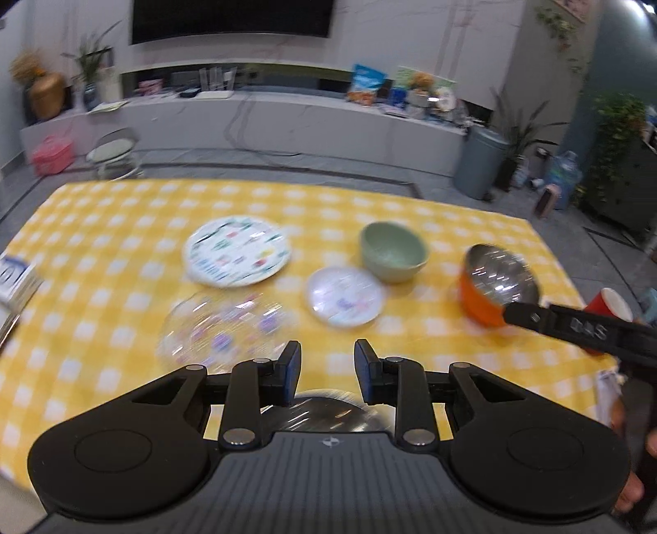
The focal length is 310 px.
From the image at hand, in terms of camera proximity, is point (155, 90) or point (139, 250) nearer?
point (139, 250)

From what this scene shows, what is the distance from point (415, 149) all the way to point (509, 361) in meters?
1.577

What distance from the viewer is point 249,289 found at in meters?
0.367

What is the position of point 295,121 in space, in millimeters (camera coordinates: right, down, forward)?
(-182, -838, 1514)

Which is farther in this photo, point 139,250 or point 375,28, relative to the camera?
point 375,28

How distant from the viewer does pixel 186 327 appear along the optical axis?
0.315 m

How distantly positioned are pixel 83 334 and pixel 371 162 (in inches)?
66.84

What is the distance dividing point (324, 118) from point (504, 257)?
4.648 ft

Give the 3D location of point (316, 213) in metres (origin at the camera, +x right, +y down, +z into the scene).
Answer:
(-0.020, -0.104, 0.512)

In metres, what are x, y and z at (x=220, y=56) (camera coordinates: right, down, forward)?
(-0.644, -1.299, 1.397)

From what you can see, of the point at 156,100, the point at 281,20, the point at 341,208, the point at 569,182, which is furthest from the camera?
the point at 569,182

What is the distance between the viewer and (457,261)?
0.481 m

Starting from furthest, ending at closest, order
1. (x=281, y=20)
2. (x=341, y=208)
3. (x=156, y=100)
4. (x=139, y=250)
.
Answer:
(x=156, y=100) → (x=281, y=20) → (x=341, y=208) → (x=139, y=250)

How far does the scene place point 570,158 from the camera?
1659 mm

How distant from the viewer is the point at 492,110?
65.32 inches

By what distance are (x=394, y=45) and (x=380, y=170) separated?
0.804 m

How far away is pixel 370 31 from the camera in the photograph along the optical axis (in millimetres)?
1339

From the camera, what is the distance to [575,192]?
195.2 centimetres

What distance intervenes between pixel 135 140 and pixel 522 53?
7.837 ft

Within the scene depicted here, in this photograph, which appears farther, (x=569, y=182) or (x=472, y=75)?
(x=569, y=182)

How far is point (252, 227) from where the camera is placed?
45.0cm

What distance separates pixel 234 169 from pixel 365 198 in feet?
3.580

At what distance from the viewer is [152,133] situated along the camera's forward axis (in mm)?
1459
